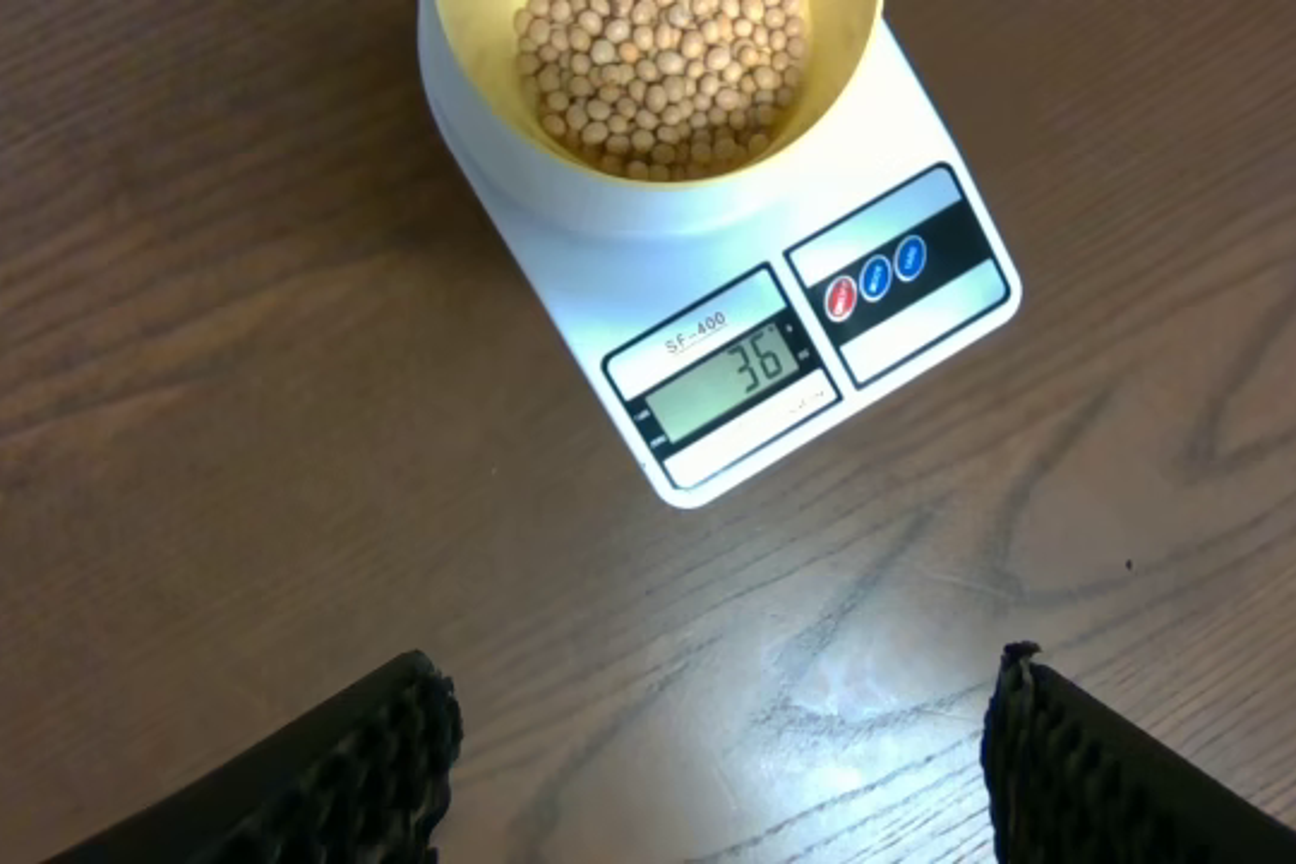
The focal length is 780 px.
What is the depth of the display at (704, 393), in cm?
27.2
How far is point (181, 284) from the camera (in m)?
0.273
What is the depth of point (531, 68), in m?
0.235
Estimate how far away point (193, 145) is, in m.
0.273
